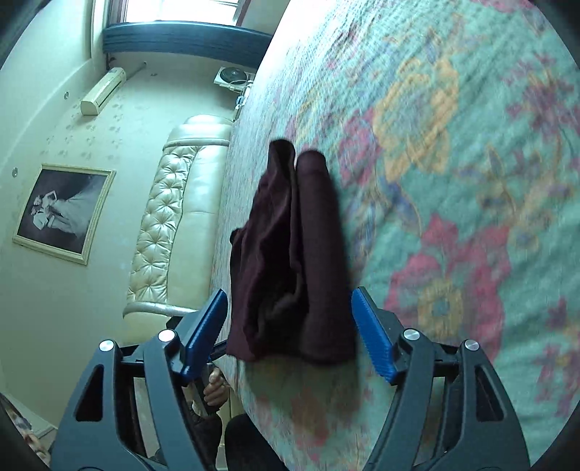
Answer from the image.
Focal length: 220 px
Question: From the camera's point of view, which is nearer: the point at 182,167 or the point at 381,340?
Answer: The point at 381,340

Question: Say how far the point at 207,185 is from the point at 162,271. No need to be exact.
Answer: Around 0.6 meters

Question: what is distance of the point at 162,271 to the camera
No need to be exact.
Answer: Around 1.1 meters

